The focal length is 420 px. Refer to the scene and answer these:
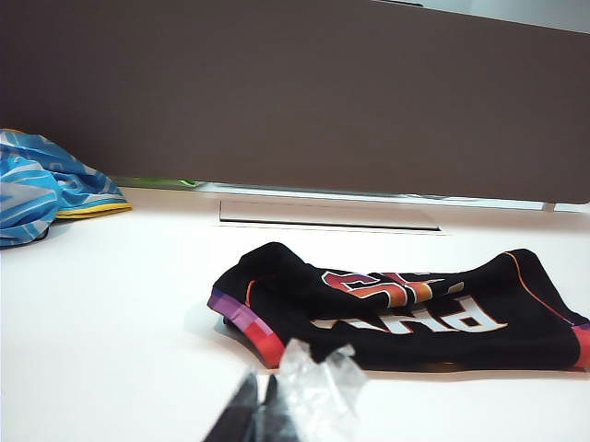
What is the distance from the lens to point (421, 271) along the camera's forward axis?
1.865 ft

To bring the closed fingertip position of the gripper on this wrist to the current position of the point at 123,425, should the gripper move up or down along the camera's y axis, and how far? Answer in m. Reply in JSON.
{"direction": "down", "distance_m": 0.105}

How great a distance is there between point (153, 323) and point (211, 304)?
0.208 feet

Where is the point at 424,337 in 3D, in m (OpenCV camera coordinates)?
(0.116, 0.110, 0.401)

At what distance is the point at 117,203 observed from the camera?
63.6 centimetres

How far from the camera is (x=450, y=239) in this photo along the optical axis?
684 mm

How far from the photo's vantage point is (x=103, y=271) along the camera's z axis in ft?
1.560

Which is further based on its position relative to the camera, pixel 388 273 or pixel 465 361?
pixel 388 273

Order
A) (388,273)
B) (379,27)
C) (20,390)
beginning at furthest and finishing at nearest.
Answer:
(379,27) > (388,273) > (20,390)

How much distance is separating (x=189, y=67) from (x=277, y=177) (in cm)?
23.2

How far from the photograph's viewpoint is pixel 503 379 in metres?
0.387

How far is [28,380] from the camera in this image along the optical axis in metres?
0.320

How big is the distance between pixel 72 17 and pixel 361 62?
438mm

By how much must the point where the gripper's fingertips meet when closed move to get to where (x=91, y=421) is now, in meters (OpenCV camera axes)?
(-0.139, 0.102, 0.200)

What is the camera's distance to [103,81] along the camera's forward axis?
646 millimetres

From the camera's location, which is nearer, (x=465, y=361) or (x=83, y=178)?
(x=465, y=361)

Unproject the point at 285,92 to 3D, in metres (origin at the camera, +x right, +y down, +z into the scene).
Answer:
(-0.029, -0.215, 0.694)

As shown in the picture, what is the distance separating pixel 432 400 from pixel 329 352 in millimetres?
94

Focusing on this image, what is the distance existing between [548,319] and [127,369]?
43.7cm

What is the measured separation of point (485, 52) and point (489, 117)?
0.379ft

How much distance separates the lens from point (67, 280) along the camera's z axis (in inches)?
17.76

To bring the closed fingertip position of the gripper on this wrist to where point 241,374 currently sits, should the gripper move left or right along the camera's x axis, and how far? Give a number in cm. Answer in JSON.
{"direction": "left", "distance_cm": 4.2}

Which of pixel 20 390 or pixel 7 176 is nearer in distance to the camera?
pixel 20 390

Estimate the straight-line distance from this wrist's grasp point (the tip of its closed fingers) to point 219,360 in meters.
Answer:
0.290

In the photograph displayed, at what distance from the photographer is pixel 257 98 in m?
0.692

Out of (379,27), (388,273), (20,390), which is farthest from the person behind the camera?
(379,27)

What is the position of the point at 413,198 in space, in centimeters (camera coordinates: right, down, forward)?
(23.0, -4.9, 87.1)
